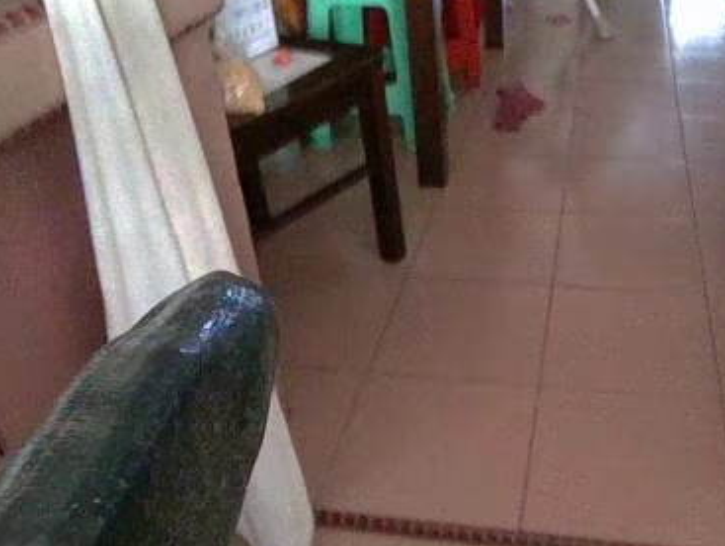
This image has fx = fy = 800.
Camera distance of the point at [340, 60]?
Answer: 50 in
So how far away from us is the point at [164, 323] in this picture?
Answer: 3 in
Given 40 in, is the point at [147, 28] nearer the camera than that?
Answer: yes
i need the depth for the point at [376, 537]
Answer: 41 in
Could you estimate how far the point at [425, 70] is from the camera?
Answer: 63 in
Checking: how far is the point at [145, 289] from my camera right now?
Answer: 29 in
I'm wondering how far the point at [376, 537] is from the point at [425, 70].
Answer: 37 in
